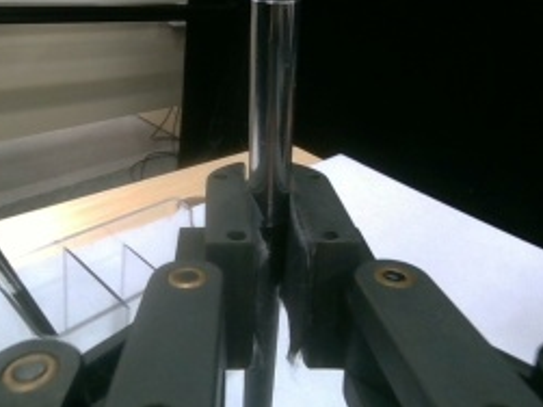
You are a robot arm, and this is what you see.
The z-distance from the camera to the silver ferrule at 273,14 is 3 in.
